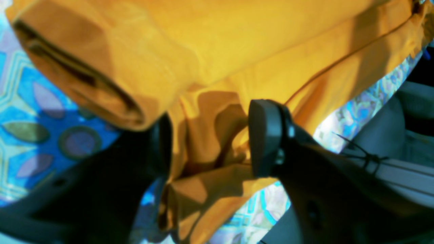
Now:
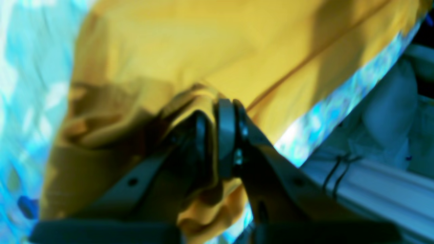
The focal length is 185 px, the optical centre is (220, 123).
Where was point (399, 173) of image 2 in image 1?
[431, 172]
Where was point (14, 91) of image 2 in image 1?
out of view
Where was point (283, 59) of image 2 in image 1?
[334, 45]
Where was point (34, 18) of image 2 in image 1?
out of view
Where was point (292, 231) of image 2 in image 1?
on the gripper
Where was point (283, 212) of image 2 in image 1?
on the gripper
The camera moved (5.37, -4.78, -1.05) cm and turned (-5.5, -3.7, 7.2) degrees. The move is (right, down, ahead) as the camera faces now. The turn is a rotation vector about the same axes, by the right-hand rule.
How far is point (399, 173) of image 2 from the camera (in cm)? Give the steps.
In image 1: (431, 172)
Lens distortion: too large to triangulate
Depth: about 19.3 cm
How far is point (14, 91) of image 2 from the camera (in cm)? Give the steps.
In image 1: out of view, so can't triangulate
Depth: about 9.7 cm
